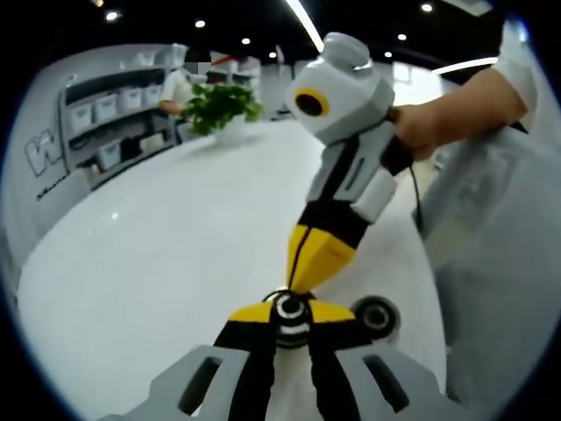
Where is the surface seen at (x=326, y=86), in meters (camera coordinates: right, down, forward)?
(0.026, -0.086, 0.101)

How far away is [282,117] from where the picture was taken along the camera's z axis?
72.70 inches

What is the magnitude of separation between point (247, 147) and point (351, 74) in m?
0.614

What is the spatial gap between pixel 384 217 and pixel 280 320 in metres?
0.201

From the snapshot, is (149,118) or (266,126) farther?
(149,118)

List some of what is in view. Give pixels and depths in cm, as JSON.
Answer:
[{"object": "silvery metal wheel", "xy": [291, 303], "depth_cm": 12.3}, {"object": "loose wheel", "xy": [377, 314], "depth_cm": 10.8}]

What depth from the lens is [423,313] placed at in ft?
0.374

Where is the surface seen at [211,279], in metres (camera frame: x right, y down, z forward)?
(-0.075, 0.063, 0.168)

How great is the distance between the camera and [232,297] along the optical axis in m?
0.150

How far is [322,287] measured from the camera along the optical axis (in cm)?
15.6

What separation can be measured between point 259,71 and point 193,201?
473.8 centimetres

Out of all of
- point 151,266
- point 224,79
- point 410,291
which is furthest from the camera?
point 224,79

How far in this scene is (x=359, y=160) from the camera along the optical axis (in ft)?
0.379

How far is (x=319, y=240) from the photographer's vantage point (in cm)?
11.1

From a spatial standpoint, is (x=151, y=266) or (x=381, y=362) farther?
(x=151, y=266)

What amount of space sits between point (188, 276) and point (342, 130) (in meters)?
0.201

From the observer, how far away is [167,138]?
2.229 metres

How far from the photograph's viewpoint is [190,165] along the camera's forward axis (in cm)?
53.9
